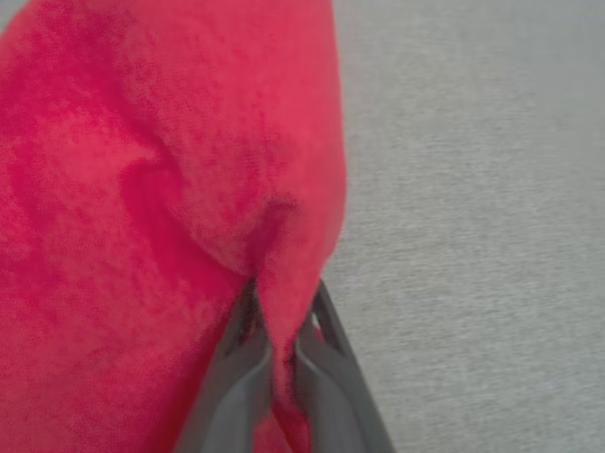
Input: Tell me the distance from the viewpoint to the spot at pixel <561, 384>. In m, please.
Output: 0.175 metres
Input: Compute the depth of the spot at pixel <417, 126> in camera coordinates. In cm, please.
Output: 18.9 centimetres
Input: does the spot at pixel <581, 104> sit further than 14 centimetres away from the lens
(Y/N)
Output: Y
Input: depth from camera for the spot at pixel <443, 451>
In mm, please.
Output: 157 millimetres
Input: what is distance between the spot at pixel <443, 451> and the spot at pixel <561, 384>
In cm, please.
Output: 5.6 centimetres
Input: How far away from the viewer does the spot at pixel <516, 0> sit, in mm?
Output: 232 millimetres
